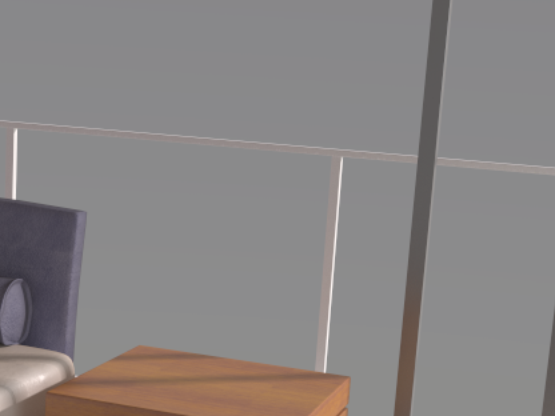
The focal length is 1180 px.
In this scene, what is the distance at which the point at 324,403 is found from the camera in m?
2.93

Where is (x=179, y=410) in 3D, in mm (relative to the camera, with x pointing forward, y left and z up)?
(2769, 232, -479)

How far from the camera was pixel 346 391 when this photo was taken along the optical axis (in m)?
3.15

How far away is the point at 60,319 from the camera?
3320 mm

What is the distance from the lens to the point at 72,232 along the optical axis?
3.32m

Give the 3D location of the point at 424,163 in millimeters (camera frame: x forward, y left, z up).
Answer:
(3433, -420, 125)

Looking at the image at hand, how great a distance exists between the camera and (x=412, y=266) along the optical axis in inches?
137

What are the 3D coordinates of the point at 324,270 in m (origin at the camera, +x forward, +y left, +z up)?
(4.36, -0.17, -0.23)

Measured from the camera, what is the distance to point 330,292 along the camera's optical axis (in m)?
4.36

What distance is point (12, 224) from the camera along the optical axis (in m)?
3.38

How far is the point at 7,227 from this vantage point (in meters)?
3.38

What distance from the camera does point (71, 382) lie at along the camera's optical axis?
116 inches
